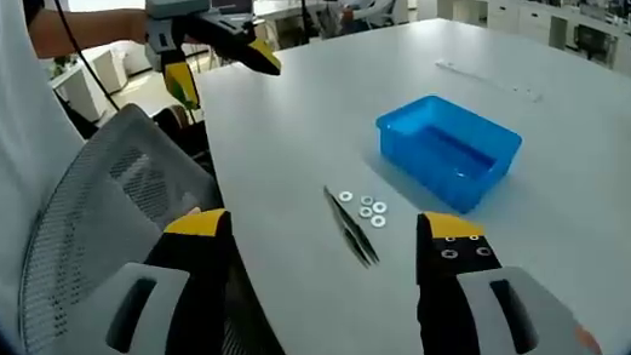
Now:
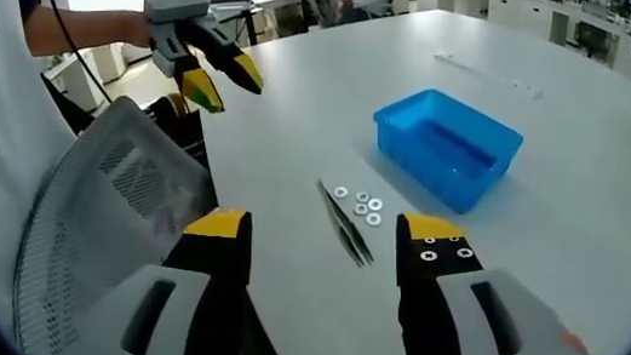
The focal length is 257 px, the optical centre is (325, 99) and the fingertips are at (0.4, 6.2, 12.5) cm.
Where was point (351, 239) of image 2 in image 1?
[357, 241]
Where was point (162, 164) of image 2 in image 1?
[170, 170]
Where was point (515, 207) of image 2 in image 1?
[518, 206]
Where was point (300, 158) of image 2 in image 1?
[305, 164]
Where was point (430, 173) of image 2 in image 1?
[433, 176]
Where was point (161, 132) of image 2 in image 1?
[169, 140]
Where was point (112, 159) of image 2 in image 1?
[121, 164]
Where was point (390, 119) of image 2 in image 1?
[392, 125]
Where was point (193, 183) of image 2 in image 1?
[199, 190]
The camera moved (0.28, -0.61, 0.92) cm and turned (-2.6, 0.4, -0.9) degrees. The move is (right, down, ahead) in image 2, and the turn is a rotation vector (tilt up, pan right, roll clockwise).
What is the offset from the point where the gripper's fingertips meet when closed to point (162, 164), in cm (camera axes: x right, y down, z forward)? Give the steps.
Same point in image 1: (170, 170)
Lens distortion: too large to triangulate
Depth by eye ≈ 26.1 cm
Right of the camera ≈ -19.8 cm
Down from the camera ≈ 7.9 cm
From the fingertips = (right, down, depth) - fingertips = (-19.8, 7.9, 26.1) - (0.4, 6.2, 12.5) = (-20.2, 1.7, 13.6) cm
Would closing now pinch that exact spot? no
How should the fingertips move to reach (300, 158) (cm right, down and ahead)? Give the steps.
Same point in image 1: (305, 164)
Lens distortion: small
Corrected for the turn = (305, 164) rotated by (2.6, -0.4, 0.9) degrees = (302, 151)
Disparity in y = 151 - 158 = -7 px, too small to triangulate
Depth by eye ≈ 34.1 cm
Right of the camera = (x - centre x) * depth / focal length = (300 - 325) * 34.1 / 257 = -3.3 cm
Down from the camera = (y - centre y) * depth / focal length = (158 - 99) * 34.1 / 257 = 7.8 cm
From the fingertips = (right, down, depth) - fingertips = (-3.3, 7.8, 34.1) - (0.4, 6.2, 12.5) = (-3.7, 1.6, 21.6) cm
Would closing now pinch that exact spot? no
